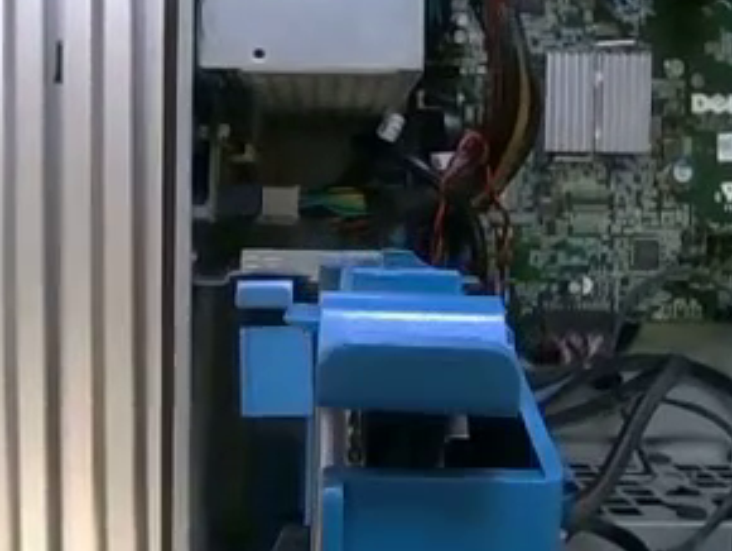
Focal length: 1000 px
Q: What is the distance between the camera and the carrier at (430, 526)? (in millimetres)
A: about 101 mm
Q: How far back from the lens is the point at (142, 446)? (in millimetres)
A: about 437 mm
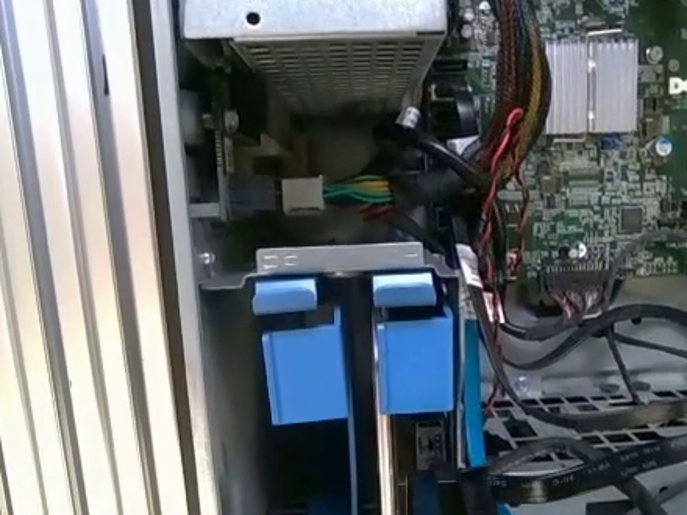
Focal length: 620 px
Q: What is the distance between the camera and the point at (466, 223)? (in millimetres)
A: about 249 mm
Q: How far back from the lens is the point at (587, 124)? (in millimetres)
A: about 290 mm
